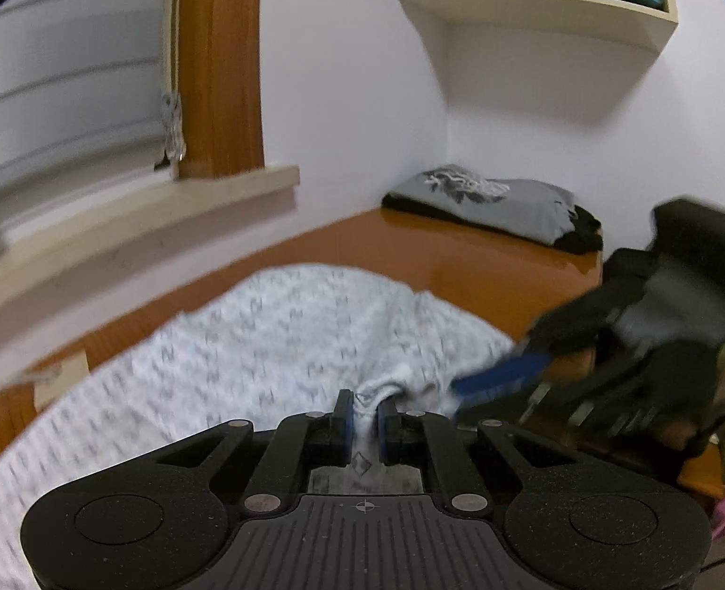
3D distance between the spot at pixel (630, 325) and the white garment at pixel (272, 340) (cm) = 21.6
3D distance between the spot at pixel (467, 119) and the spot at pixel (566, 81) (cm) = 27.7
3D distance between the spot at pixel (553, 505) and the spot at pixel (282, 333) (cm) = 20.5
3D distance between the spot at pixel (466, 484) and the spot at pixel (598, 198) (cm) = 84.1
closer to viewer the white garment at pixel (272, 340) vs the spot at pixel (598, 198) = white garment at pixel (272, 340)
